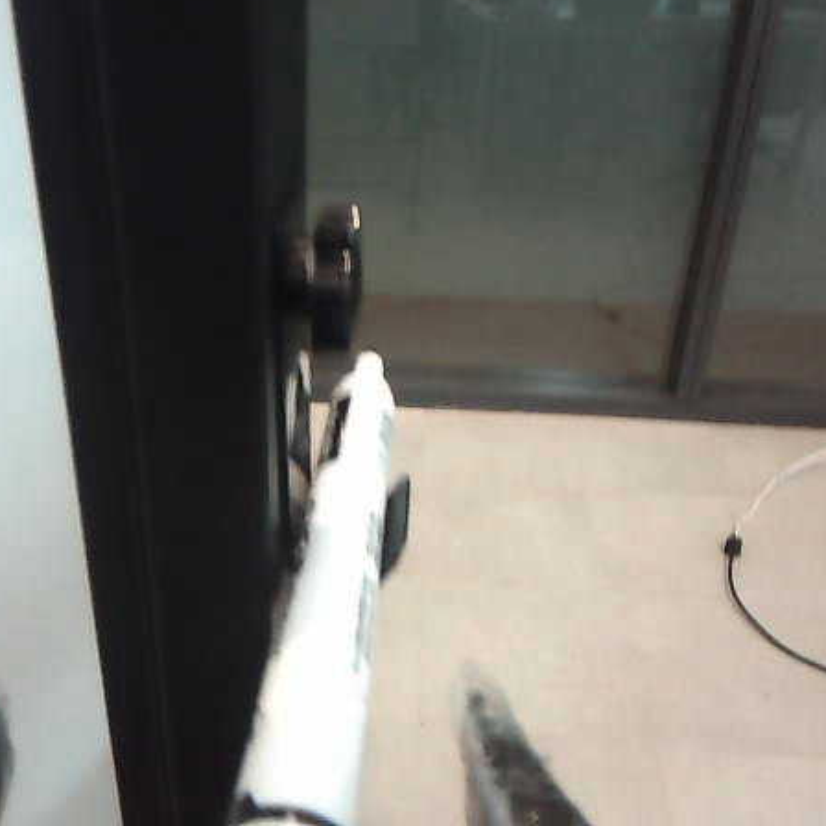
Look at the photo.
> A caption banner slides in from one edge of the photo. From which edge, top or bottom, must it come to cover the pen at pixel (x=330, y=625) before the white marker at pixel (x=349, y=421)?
Bottom.
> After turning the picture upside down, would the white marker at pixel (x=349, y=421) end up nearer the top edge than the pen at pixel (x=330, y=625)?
No.
